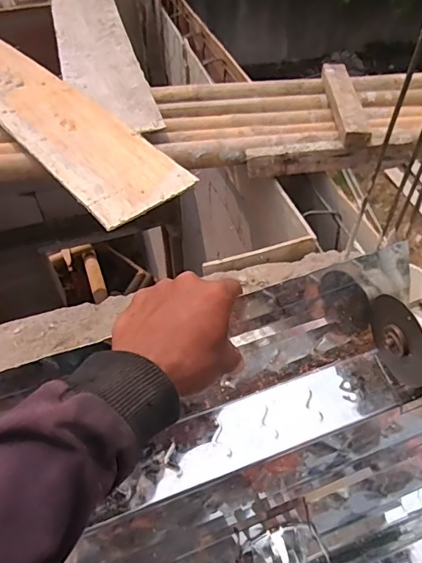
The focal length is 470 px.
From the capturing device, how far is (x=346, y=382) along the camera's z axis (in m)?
0.446

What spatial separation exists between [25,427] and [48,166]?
790 mm

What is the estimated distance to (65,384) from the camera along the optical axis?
0.275 metres

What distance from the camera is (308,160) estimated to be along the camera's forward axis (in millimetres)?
1027

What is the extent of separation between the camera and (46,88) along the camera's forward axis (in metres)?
1.139

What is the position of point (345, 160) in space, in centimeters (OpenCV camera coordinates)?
(29.3, -26.3, 102.1)

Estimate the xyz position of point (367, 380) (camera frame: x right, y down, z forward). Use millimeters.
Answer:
(148, 94, 445)

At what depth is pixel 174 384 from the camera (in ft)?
1.000

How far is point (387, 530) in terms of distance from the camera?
0.580 meters

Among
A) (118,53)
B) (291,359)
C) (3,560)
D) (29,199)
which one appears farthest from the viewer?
(29,199)

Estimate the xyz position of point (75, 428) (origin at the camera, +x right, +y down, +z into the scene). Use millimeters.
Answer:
(-71, 77, 250)

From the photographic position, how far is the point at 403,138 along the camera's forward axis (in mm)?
1012

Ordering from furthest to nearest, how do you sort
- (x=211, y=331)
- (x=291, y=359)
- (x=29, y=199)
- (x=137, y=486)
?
(x=29, y=199) > (x=291, y=359) > (x=137, y=486) > (x=211, y=331)

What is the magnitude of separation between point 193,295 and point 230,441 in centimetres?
15.0

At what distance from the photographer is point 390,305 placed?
0.403 m

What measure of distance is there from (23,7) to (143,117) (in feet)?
4.096

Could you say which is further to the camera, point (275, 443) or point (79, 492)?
point (275, 443)

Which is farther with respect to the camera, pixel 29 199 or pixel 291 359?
pixel 29 199

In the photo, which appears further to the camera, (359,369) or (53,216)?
(53,216)

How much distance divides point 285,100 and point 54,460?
1.106 metres

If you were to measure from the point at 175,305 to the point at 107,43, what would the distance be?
4.163 ft

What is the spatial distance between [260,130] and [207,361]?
34.34 inches

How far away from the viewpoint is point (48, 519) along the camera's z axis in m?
0.225
